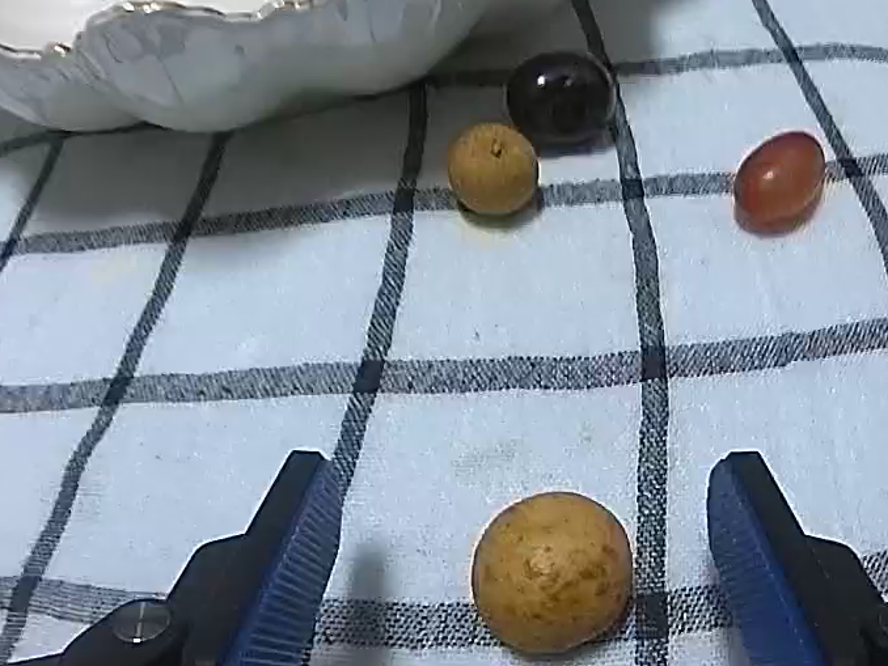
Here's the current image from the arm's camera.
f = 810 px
gripper opening for the dark cherry at (557, 94)	2.8 cm.
3D dist the white scalloped bowl at (76, 0) to the dark cherry at (557, 94)	21.6 cm.
camera-to-white scalloped bowl distance	28.2 cm.
